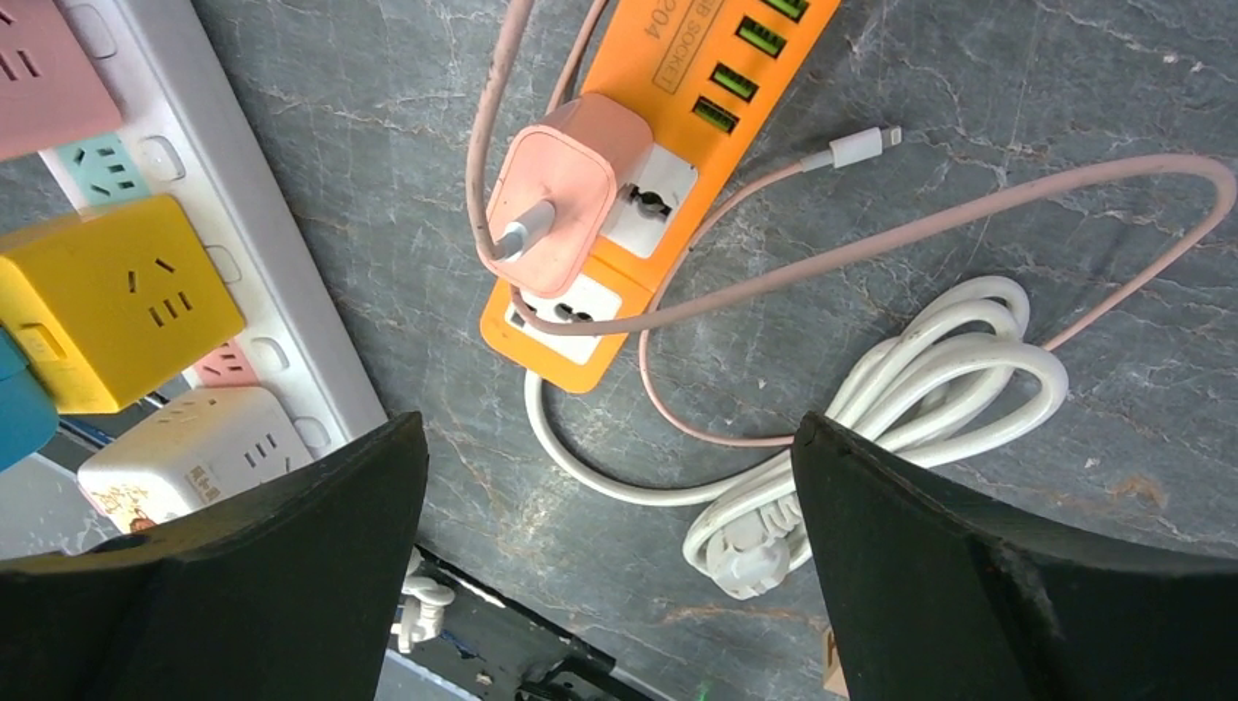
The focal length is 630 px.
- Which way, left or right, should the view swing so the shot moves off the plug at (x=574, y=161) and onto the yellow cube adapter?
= left
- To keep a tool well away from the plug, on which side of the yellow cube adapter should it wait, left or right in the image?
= left
